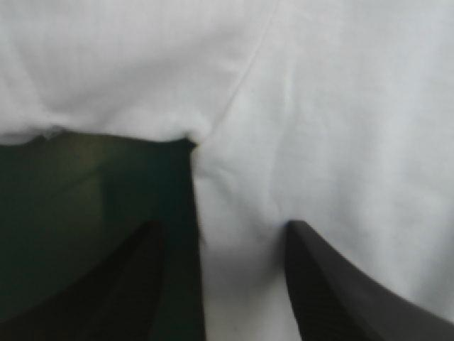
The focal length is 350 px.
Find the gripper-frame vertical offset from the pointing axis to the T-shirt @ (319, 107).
Move the gripper 4.6 cm up.
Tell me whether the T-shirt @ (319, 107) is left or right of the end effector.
Right, I think.
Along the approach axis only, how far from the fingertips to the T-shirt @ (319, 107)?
Estimated 0.9 cm.
